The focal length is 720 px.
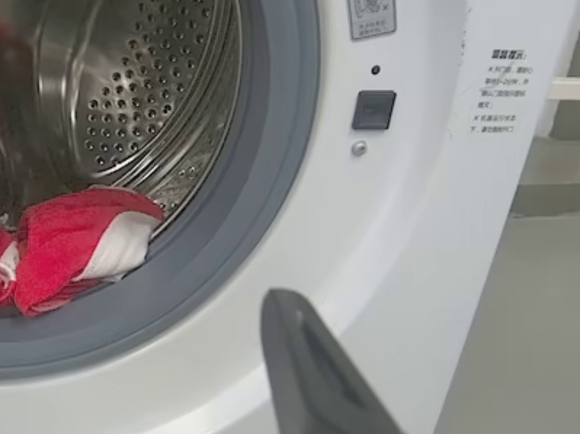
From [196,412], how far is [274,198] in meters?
0.149

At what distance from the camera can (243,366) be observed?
0.443 metres

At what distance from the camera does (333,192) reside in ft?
1.353

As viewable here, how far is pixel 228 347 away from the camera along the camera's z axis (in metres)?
0.434

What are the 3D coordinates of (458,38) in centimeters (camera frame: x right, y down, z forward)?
(8.3, -9.0, 38.1)

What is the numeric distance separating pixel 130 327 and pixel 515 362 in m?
0.717

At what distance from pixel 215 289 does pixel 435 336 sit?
143 mm

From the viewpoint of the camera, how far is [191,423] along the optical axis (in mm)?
440

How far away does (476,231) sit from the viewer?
1.442 feet

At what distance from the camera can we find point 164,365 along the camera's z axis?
1.389 ft

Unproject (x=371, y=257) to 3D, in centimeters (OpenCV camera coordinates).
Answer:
(4.6, 2.4, 43.2)

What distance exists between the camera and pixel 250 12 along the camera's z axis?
0.356 m

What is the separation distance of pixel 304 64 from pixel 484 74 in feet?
0.307

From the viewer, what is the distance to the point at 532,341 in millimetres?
1050

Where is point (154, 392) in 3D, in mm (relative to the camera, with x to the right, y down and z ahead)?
(-81, 109, 428)

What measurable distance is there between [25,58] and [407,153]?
391 millimetres

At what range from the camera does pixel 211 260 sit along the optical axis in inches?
15.84
